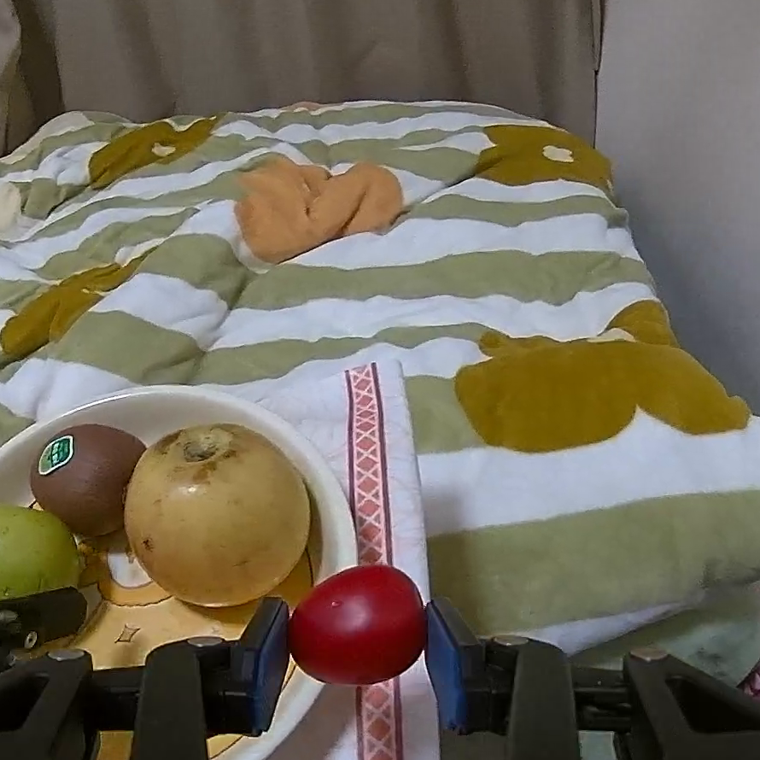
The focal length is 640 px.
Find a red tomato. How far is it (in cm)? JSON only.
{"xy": [359, 624], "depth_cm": 13.6}
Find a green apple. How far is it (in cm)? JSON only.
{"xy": [13, 551], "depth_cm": 23.0}
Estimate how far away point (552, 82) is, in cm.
109.6
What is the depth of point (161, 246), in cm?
70.2
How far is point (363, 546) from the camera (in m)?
0.271
